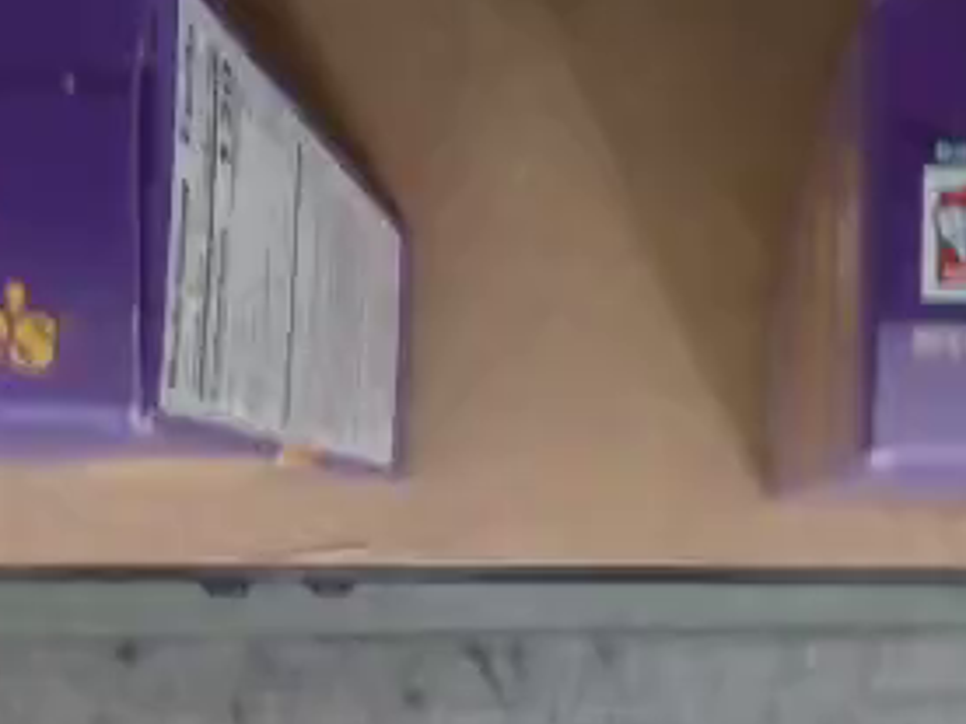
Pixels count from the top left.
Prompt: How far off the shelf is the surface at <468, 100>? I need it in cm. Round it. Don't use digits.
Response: Zero centimetres.

